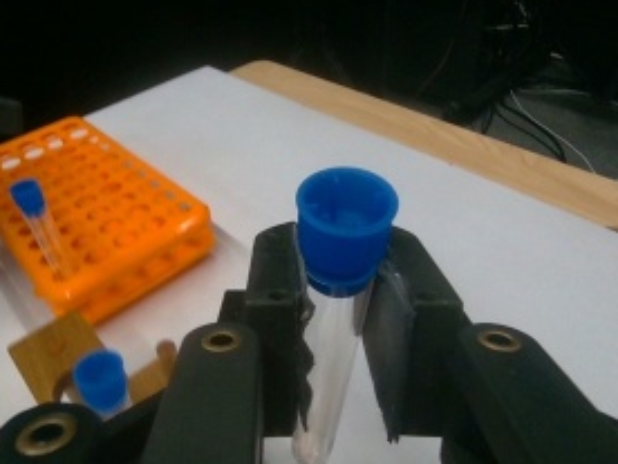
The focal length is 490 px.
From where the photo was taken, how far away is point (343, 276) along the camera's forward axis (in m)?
0.072

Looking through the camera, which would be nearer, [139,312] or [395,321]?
[395,321]

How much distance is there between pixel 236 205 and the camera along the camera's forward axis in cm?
43.3

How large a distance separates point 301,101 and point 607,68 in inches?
53.21

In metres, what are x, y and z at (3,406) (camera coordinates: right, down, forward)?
(-0.189, 0.108, 0.288)

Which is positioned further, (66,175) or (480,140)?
(480,140)

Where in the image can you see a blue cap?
[345, 227]

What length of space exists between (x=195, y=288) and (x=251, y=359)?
308 millimetres

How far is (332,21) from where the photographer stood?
65.77 inches

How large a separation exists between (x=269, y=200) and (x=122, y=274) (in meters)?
0.159

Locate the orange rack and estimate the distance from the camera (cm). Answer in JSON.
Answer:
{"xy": [101, 211], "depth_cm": 36.4}

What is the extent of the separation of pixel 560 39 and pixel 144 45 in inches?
62.58

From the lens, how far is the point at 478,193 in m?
0.424

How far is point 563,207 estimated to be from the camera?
43.5 cm

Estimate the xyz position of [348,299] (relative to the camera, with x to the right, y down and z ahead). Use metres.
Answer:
(0.006, 0.011, 0.078)

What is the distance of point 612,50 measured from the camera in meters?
1.517

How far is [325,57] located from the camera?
168.8 cm

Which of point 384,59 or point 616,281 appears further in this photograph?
point 384,59

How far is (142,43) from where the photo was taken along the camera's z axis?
3.828 feet
